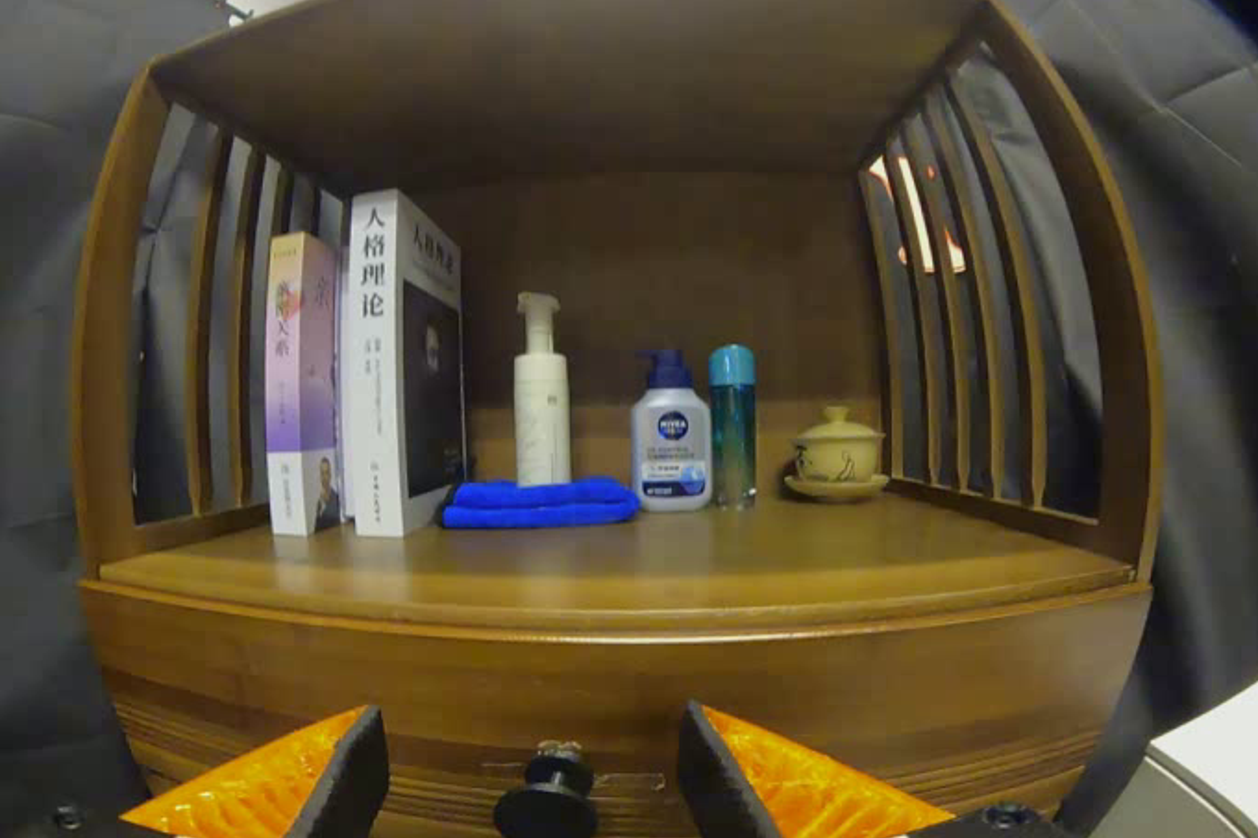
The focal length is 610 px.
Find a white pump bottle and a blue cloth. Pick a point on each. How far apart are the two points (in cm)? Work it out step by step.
White pump bottle: pixel (542, 394), depth ~ 45.8 cm
Blue cloth: pixel (583, 502), depth ~ 40.8 cm
Difference across the image ~ 9.6 cm
Depth difference = 45.8 - 40.8 = 5.0 cm
Total distance = sqrt(difference across the image**2 + depth difference**2) = sqrt(9.6**2 + 5.0**2) = 10.8 cm
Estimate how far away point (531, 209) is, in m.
0.55
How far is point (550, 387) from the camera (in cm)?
45.9
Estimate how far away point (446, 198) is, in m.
0.56
